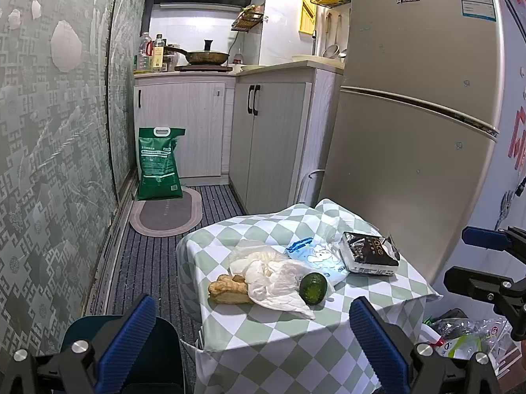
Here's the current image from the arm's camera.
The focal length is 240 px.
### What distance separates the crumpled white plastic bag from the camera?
Roughly 9.1 in.

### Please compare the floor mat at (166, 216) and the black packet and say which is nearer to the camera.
The black packet.

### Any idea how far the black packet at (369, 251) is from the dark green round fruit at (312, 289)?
Roughly 3.9 in.

